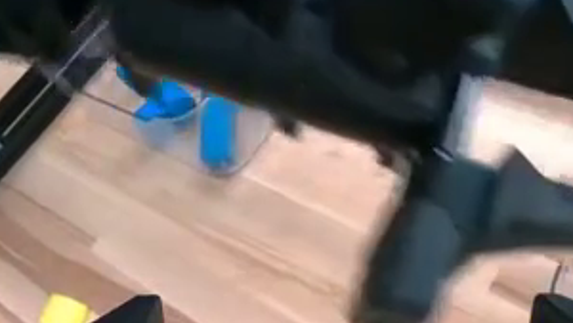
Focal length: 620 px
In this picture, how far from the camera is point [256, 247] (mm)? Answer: Roughly 537 mm
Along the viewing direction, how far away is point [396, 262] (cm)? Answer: Roughly 17.6 cm
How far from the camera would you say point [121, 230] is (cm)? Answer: Roughly 59.9 cm
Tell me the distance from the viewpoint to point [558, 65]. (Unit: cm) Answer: Roughly 24.2 cm
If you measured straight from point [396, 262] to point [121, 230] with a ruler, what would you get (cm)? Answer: Roughly 46.5 cm
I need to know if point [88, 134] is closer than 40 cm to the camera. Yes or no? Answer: No
